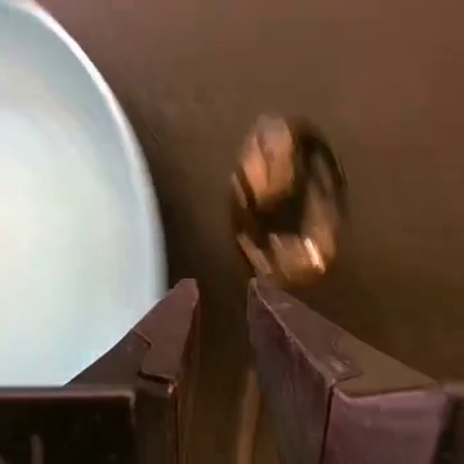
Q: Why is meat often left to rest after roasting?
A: Resting helps the meat keep its juices when it is sliced.
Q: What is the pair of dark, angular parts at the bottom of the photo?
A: The gripper's jaws
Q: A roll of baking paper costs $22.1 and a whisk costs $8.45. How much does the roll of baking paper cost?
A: The roll of baking paper costs $22.1.
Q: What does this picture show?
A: A gripper's two jaws point across a brown surface toward a blurry, shiny brownish object, with a pale round-edged item on the left.
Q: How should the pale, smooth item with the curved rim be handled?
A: Hold it gently by the rim
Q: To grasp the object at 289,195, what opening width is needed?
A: 44 mm
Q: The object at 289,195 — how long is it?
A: 65 mm
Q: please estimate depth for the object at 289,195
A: 163 mm
